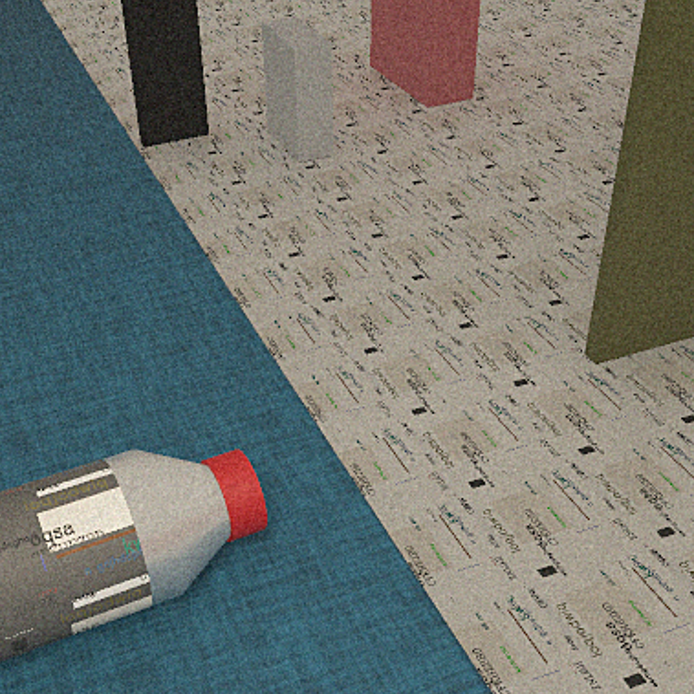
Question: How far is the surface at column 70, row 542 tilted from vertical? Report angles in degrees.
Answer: 50 degrees

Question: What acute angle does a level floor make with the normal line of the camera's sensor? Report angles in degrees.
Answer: 35 degrees

